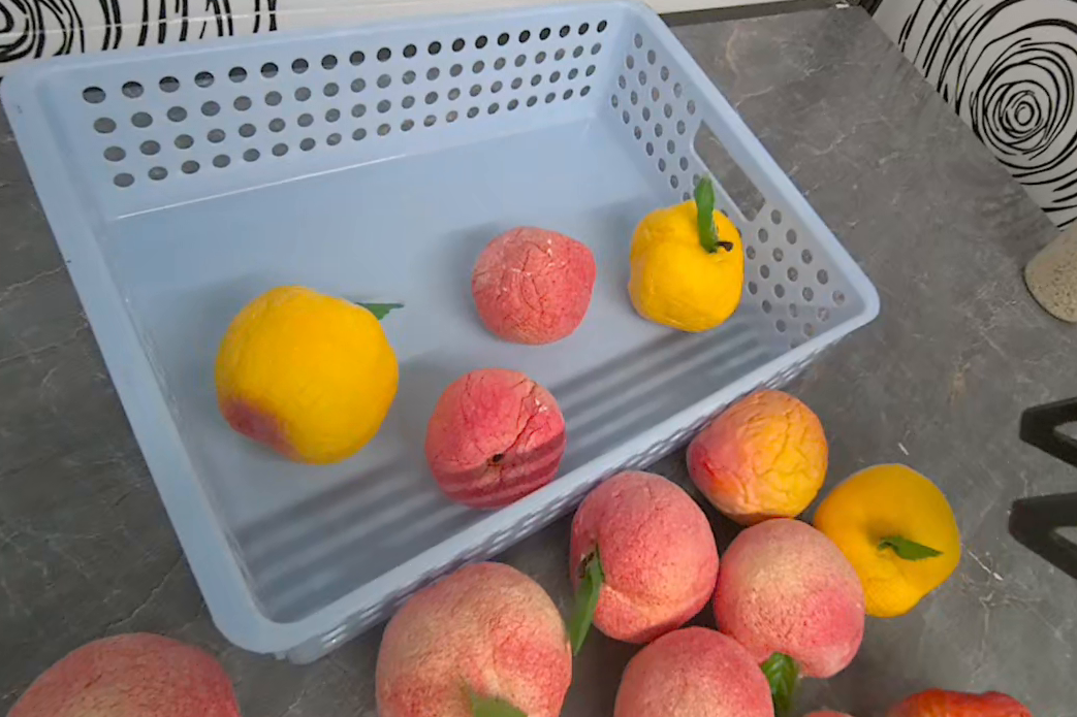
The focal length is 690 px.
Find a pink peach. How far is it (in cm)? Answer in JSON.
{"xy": [695, 710], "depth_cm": 26.0}
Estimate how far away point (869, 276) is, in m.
0.528
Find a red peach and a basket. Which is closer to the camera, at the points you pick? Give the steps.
Red peach: at (475, 637), depth ≈ 24.8 cm
Basket: at (330, 159), depth ≈ 39.9 cm
Comparison: 24.8 < 39.9
Closer: red peach
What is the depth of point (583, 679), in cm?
31.8
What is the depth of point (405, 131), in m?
0.416
